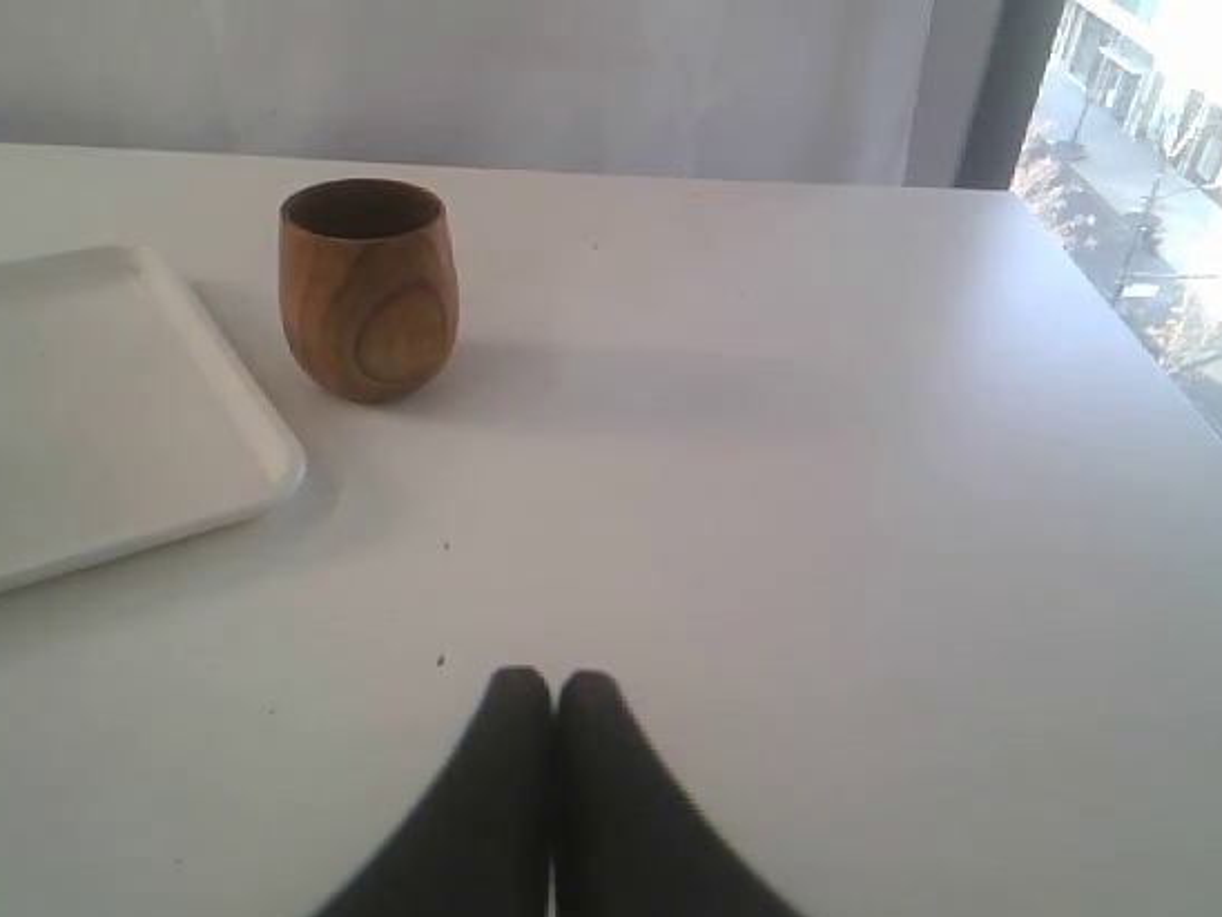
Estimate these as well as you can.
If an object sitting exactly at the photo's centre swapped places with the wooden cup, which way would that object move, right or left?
left
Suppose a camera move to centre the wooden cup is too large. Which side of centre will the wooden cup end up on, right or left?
right
